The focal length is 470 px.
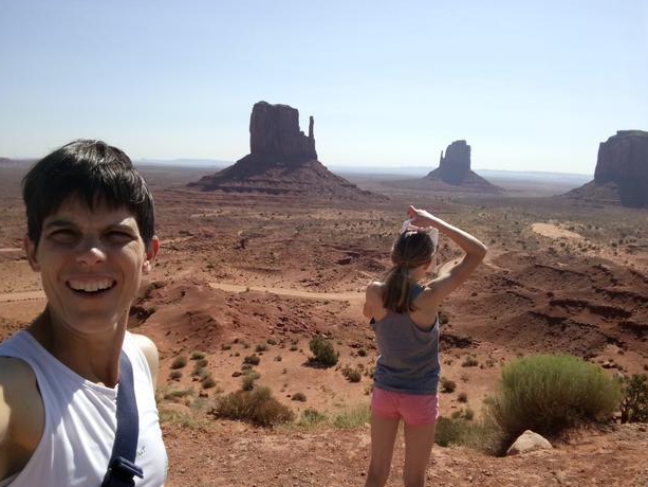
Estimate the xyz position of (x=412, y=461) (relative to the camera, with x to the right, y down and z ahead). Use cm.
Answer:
(56, 138, 296)

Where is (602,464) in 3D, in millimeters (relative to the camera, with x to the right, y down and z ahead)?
(2972, 2357, 4924)

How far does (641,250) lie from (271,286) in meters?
32.1

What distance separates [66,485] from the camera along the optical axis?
1.22 meters

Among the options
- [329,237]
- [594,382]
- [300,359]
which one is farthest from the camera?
[329,237]

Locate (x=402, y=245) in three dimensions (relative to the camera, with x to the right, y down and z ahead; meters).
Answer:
(0.49, 0.01, 2.96)

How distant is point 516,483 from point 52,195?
5002 millimetres

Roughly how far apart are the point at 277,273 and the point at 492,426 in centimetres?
2174

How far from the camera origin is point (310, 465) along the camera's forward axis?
5.22 m

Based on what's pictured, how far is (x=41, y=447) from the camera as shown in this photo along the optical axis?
46.5 inches

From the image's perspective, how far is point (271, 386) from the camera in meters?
12.2

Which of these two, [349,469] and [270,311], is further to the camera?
[270,311]

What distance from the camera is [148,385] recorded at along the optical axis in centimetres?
174

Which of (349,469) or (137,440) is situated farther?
(349,469)

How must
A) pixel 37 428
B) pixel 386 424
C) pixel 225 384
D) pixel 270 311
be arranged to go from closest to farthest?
pixel 37 428, pixel 386 424, pixel 225 384, pixel 270 311

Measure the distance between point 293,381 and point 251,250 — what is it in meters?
22.3

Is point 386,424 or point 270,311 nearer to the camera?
point 386,424

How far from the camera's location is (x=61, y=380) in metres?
1.32

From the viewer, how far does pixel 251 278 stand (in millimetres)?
27168

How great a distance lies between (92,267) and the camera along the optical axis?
1439 millimetres

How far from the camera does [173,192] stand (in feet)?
235

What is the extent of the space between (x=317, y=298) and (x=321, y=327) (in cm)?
498

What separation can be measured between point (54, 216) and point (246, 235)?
39.8 meters
